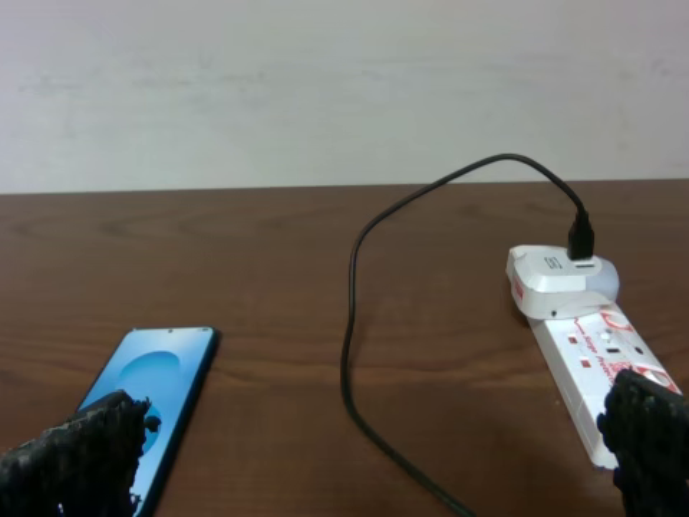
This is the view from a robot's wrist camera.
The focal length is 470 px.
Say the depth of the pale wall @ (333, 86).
55.0 cm.
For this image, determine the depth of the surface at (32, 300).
42.9 cm.
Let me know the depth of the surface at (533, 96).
53.8 cm.
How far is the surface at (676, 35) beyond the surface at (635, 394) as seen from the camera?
41.1 cm.
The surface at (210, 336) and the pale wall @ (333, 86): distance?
33.9 cm.
